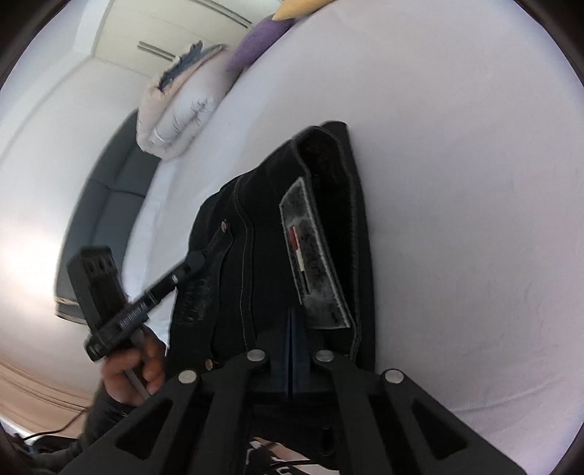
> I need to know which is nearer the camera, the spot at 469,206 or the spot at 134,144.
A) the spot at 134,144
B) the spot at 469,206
B
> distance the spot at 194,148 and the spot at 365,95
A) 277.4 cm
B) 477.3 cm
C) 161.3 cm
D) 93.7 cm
D
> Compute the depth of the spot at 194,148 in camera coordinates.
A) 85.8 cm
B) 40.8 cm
A
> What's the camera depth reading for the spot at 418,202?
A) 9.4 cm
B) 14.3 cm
A
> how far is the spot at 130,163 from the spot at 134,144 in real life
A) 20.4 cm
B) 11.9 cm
A
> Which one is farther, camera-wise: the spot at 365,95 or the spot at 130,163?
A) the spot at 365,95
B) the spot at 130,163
B
